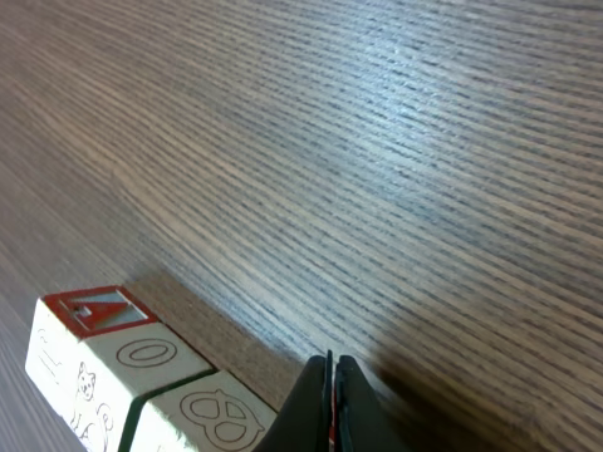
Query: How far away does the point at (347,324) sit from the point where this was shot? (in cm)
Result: 10.8 centimeters.
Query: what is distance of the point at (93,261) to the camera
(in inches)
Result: 7.1 inches.
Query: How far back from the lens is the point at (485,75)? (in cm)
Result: 8.6 centimeters.
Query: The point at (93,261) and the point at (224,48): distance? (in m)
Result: 0.107 meters.
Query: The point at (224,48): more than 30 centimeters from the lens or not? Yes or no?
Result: No.
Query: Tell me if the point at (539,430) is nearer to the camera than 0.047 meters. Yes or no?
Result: No.
